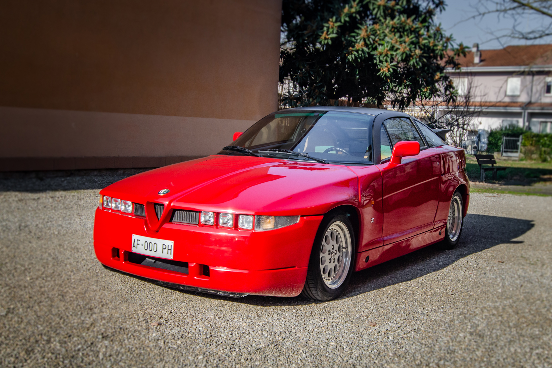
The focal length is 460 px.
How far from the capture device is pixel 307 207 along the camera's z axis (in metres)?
3.07

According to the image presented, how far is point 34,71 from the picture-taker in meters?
2.13

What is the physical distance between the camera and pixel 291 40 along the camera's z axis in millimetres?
10656

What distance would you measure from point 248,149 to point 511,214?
534 cm

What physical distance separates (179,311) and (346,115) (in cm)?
238

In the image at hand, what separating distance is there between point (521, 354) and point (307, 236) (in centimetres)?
139

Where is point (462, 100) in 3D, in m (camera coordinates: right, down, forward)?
(5.93, -2.64, 14.77)

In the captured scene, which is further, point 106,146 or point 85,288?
point 106,146

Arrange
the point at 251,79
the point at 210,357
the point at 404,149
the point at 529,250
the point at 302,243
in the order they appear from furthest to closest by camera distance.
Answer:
the point at 251,79, the point at 529,250, the point at 404,149, the point at 302,243, the point at 210,357

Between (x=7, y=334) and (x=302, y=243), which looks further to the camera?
(x=302, y=243)

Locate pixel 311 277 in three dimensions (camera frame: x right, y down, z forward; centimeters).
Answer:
(25, 64, 317)

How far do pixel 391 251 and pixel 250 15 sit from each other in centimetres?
701

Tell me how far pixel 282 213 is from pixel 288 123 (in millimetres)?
1741

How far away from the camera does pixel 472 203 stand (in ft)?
26.2

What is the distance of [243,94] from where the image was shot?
956cm

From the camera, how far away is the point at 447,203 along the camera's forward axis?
4.96m

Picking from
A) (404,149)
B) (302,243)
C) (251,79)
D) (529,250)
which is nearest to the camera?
(302,243)

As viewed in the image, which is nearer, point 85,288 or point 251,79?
point 85,288

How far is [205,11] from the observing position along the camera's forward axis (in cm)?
870

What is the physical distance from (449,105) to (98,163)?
10.6m

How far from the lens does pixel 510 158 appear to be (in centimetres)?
2461

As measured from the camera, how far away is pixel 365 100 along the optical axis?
11383 millimetres

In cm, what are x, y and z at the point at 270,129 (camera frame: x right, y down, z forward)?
(-5, -53, 455)
